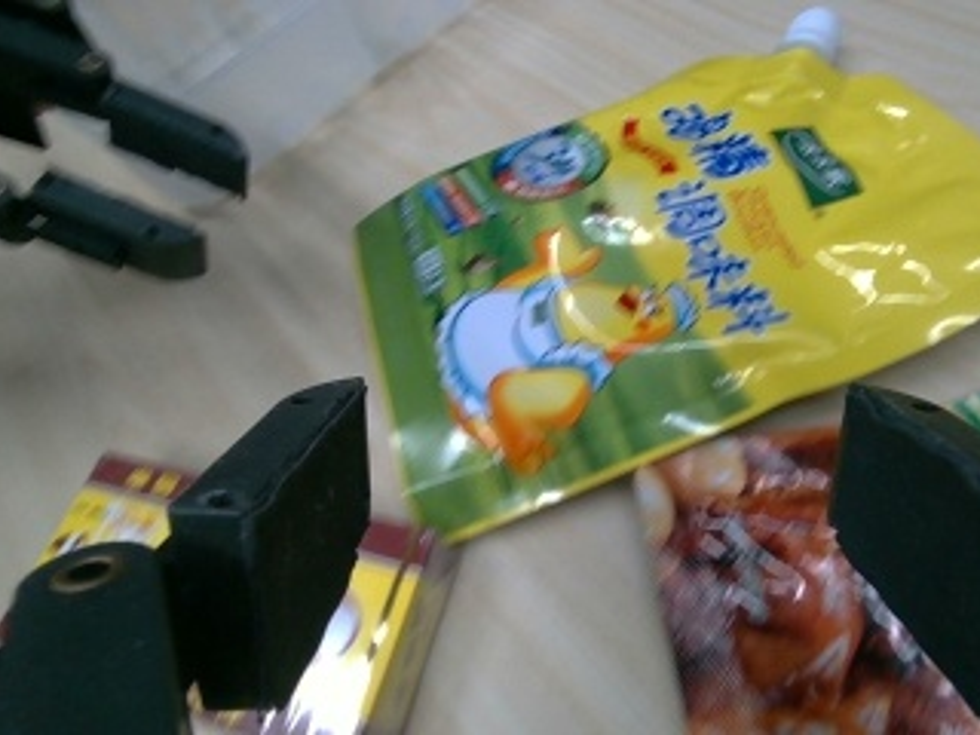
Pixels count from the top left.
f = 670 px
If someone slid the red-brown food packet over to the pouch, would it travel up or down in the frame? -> Up.
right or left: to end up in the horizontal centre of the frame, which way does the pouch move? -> Left.
